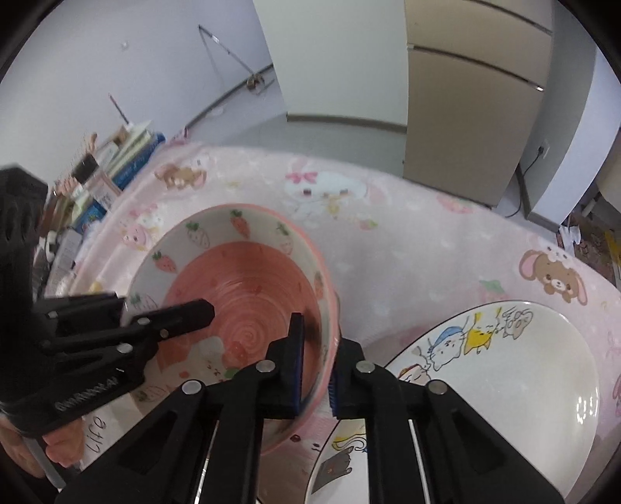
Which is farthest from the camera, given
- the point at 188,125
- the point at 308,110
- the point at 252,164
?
the point at 188,125

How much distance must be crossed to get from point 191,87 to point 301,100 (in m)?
1.424

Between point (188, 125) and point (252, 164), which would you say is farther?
point (188, 125)

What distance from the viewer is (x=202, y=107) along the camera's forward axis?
2.084m

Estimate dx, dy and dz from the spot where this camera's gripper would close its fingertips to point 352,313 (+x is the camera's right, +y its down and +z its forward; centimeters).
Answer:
(2.6, -0.3, 1.4)

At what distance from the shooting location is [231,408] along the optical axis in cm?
5.6

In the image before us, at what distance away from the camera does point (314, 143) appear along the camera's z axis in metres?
1.421

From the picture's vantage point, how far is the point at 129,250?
0.206 metres

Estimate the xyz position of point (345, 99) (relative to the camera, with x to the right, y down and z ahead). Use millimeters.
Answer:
(243, -1063, 1324)

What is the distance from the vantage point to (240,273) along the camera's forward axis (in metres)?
0.143

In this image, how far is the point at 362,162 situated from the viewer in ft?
4.122

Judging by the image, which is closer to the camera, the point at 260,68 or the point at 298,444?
the point at 298,444

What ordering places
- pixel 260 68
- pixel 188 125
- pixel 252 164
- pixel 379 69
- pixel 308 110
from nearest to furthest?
pixel 252 164 → pixel 379 69 → pixel 308 110 → pixel 188 125 → pixel 260 68

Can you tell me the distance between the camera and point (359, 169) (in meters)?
0.201

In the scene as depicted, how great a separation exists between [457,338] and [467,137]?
97.7cm

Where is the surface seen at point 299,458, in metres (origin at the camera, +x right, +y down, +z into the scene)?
(-0.006, 0.118, 0.104)

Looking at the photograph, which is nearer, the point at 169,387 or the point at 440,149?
the point at 169,387

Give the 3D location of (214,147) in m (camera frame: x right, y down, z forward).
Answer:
(-0.125, -0.147, 0.273)

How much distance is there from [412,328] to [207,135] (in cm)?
230.6

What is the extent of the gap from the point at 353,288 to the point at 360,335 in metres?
0.031

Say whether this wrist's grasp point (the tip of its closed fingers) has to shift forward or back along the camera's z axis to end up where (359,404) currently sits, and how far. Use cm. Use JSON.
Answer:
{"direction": "back", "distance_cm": 6.6}

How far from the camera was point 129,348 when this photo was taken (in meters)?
0.074

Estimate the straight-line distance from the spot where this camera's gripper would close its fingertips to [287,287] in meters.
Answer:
0.024

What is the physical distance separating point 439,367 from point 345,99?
5.444 ft

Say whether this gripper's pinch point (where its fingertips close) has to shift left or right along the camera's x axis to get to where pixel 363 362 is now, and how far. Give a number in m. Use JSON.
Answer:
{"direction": "right", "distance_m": 0.018}

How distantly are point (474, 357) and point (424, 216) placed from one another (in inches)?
4.24

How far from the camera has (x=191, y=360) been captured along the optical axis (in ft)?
0.424
